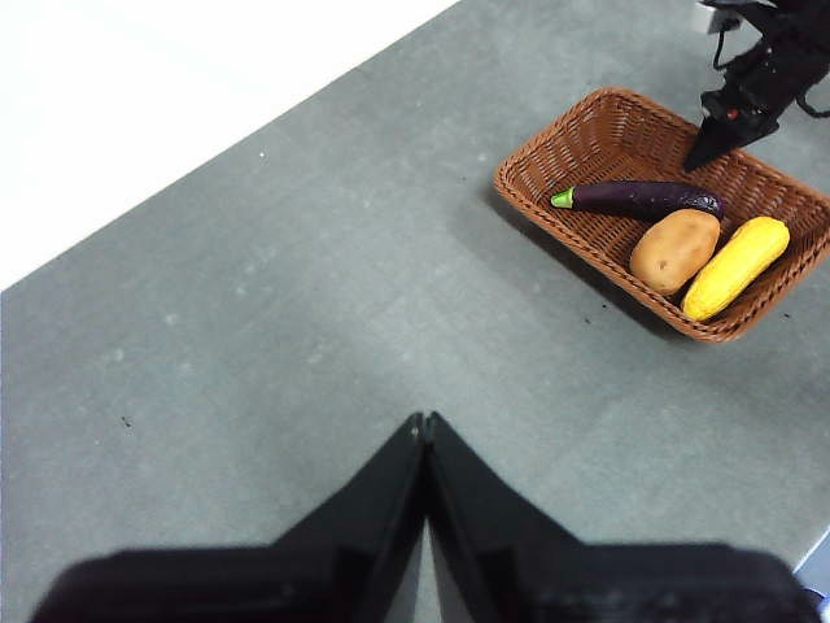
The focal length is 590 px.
1. Along the viewing direction, how far away is the potato (meters)? Just the number.
0.540
2. Along the viewing direction, how far away is the purple eggplant (meters)? Just the number.
0.593
3. Along the viewing direction, how far away is the yellow corn cob (meters)? Just the number.
0.523
4. Along the viewing direction, how far away is the wicker basket (meters)? Just the number.
0.651
5. open gripper how much for the potato (meters)? Just the number.
0.059
6. longest dimension the yellow corn cob
In meters, please. Just the number.
0.127
7. How long is the potato, measured along its longest visible side (meters)? Just the number.
0.090
